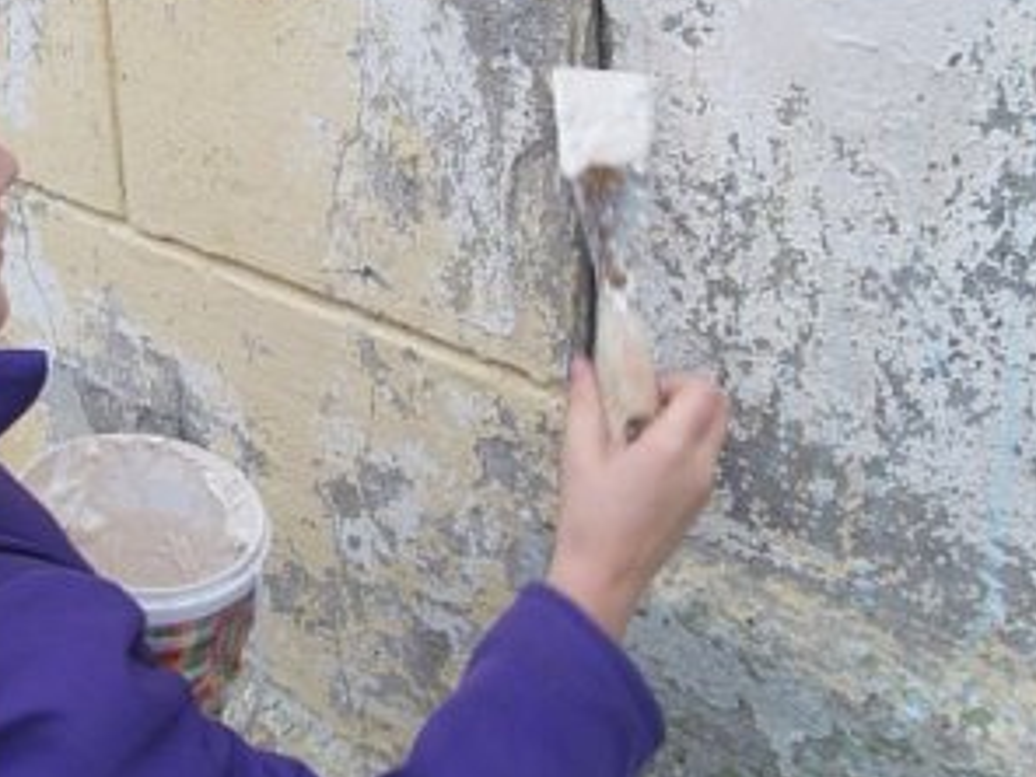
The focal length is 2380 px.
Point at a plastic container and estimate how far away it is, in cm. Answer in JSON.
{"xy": [166, 544], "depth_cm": 114.0}
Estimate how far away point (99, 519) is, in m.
1.15
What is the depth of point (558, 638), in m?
0.90
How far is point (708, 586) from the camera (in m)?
1.04
